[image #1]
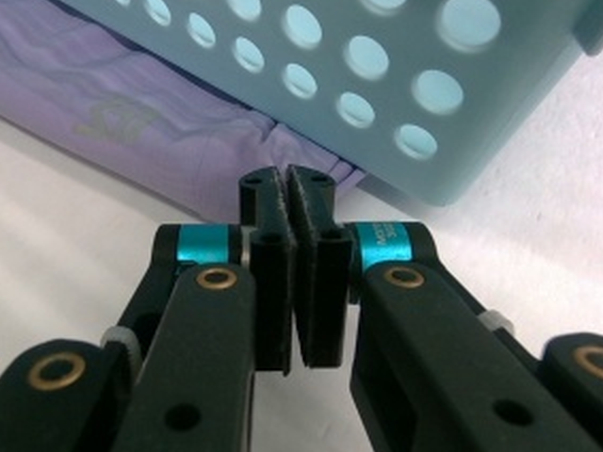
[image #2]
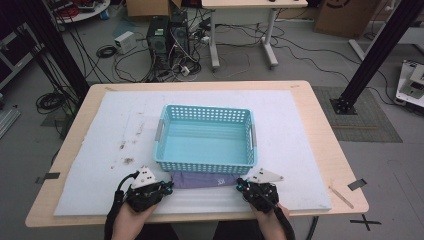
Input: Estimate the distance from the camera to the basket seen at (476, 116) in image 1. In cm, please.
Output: 8.0 cm or so.
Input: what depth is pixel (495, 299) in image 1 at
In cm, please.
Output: Pixel (495, 299) in image 1 sits about 11.9 cm away.
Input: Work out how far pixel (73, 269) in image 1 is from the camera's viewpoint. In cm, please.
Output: It's about 11.5 cm away.
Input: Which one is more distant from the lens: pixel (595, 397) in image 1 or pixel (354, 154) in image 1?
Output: The farther one is pixel (354, 154) in image 1.
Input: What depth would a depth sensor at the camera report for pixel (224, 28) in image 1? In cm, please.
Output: Around 9.9 cm.
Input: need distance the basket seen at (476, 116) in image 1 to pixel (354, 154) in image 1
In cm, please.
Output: About 2.9 cm, straight-line.
